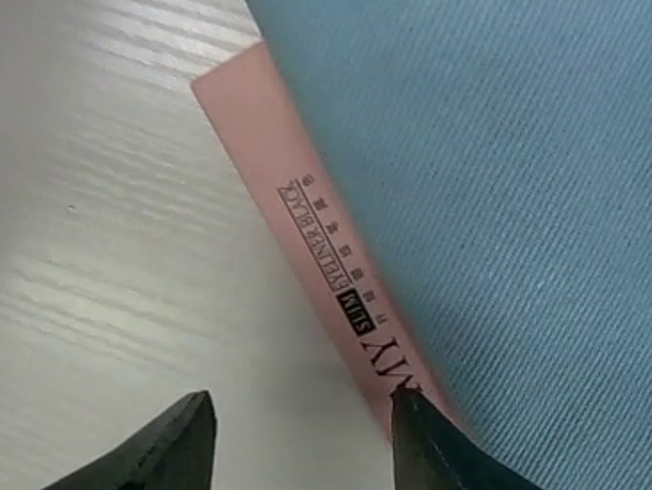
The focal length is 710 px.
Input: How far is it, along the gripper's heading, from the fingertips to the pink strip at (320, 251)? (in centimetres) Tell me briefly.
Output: 4 centimetres or so.
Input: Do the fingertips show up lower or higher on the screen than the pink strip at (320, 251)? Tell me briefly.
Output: In the camera image, the fingertips appear lower than the pink strip at (320, 251).
